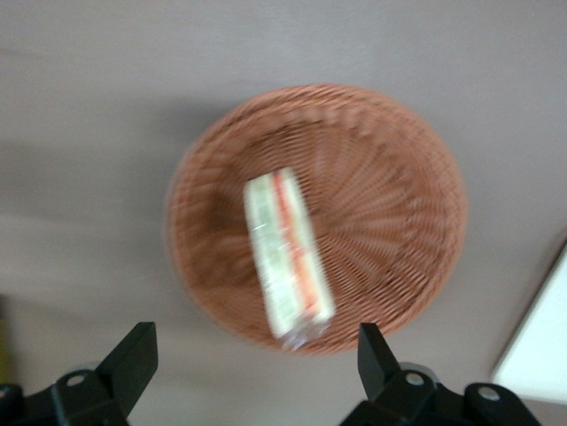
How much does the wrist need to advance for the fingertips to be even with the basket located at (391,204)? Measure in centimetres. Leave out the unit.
21.7
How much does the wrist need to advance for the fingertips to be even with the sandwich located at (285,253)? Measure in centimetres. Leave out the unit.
14.2
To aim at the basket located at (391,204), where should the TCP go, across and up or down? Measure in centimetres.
12.8 right; 3.1 up
